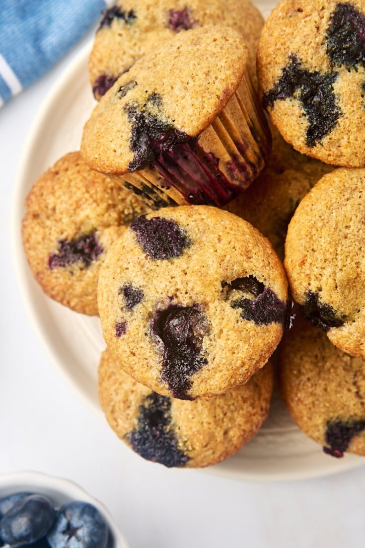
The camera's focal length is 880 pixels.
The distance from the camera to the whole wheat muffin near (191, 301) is 319 millimeters.
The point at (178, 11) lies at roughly 369 millimeters from the camera.
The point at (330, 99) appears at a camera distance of 327 millimeters.
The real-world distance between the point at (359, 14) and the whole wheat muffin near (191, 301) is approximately 122 millimeters.
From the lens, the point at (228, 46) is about 329 millimeters away.
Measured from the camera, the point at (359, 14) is 322 millimeters away.
